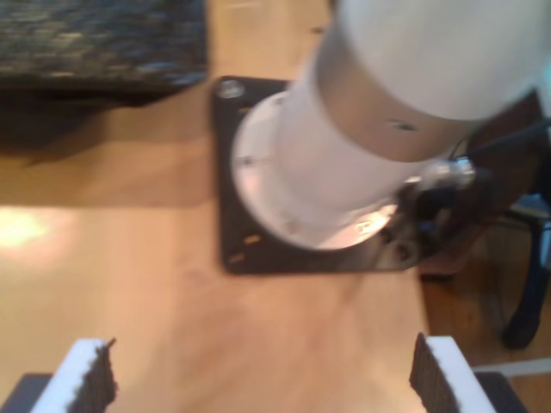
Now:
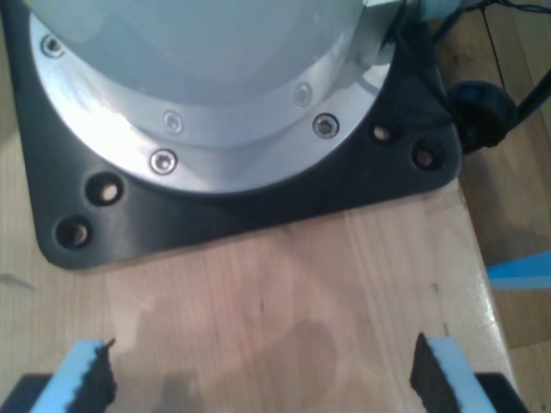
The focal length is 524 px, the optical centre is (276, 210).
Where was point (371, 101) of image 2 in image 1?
[384, 221]
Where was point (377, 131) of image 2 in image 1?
[383, 235]
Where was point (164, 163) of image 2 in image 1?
[292, 229]
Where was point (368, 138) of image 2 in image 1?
[378, 237]
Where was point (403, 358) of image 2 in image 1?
[383, 349]
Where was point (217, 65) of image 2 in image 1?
moved
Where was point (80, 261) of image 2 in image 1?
[238, 269]
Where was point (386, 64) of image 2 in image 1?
[397, 206]
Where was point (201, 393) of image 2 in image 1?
[285, 349]
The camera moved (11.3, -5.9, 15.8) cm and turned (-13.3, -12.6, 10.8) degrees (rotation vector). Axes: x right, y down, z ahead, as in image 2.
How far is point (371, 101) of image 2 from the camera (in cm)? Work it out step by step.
Same point in image 1: (384, 221)
Lens distortion: small
Corrected for the turn = (384, 221) rotated by (13.3, 12.6, -10.8) degrees = (505, 59)
Shift in x = 505 − 371 = 134 px
Pixels from centre = 505 − 276 = 229 px
Depth = (focal length × move right − pixels from centre × move ahead) / shift = (524 × 11.3 − 229 × 15.8) / 134 = (5921.2 − 3618.2) / 134 = 2303 / 134 = 17.2 cm
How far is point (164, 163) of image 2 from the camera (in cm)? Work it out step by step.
Same point in image 1: (292, 229)
Lens distortion: small
Corrected for the turn = (292, 229) rotated by (13.3, 12.6, -10.8) degrees = (403, 90)
Shift in x = 403 − 164 = 239 px
Pixels from centre = 403 − 276 = 127 px
Depth = (focal length × move right − pixels from centre × move ahead) / shift = (524 × 11.3 − 127 × 15.8) / 239 = (5921.2 − 2006.6) / 239 = 3914.6 / 239 = 16.4 cm
